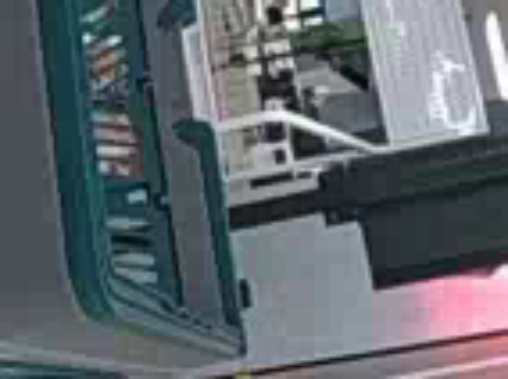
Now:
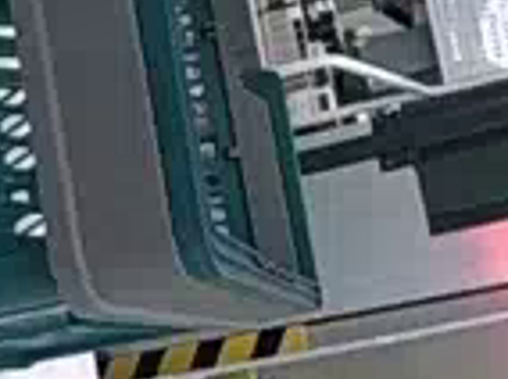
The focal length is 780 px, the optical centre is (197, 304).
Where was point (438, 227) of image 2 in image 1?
[381, 281]
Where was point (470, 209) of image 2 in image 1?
[412, 265]
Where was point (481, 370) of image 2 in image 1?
out of view
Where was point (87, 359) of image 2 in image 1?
out of view
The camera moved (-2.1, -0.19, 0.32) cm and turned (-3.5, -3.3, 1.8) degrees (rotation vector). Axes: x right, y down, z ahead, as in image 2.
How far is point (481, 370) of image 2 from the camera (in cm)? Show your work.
Match in image 1: out of view, so can't triangulate
Depth ~ 212.7 cm
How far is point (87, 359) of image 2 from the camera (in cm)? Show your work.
Match in image 1: out of view, so can't triangulate
Depth ~ 75.4 cm
